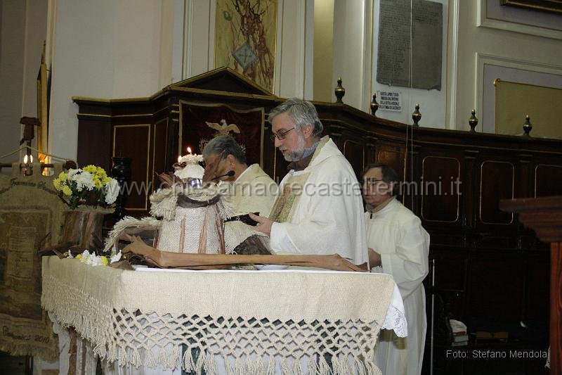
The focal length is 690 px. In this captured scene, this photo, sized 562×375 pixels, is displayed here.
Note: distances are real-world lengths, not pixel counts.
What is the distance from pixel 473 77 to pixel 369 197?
257 inches

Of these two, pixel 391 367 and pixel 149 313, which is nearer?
pixel 149 313

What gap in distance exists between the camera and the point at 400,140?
9289 millimetres

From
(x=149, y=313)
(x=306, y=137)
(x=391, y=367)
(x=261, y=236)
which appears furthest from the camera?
(x=391, y=367)

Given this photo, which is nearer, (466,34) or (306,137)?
(306,137)

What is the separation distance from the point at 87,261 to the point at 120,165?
2942 mm

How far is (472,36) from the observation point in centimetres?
1130

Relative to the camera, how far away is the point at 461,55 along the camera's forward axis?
11.2 metres

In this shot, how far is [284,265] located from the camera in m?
2.76

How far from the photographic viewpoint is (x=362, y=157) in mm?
8539

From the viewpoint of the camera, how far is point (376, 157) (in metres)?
8.85

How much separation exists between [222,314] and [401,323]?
0.68m

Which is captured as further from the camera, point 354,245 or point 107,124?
point 107,124

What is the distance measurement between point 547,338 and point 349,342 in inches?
251

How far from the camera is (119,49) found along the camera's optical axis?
28.4 ft

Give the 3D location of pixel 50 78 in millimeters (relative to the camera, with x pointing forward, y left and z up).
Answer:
(8641, 2872, 1355)

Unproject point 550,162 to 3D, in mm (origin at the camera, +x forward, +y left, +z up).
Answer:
(10273, -3986, 364)

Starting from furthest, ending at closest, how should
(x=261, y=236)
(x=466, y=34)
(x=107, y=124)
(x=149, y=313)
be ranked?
(x=466, y=34) → (x=107, y=124) → (x=261, y=236) → (x=149, y=313)

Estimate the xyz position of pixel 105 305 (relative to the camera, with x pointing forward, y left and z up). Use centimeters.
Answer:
(240, 61, -41)

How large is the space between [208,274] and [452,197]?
7.77m

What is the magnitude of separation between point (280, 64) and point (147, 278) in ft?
22.5

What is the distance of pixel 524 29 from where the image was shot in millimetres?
11641

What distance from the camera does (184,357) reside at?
2.33 m
